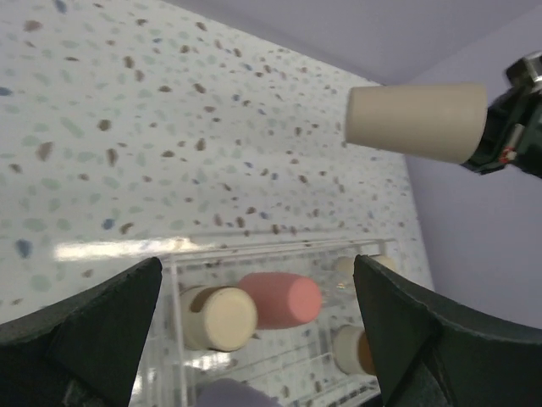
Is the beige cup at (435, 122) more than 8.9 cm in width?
no
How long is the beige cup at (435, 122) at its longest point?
13.3 cm
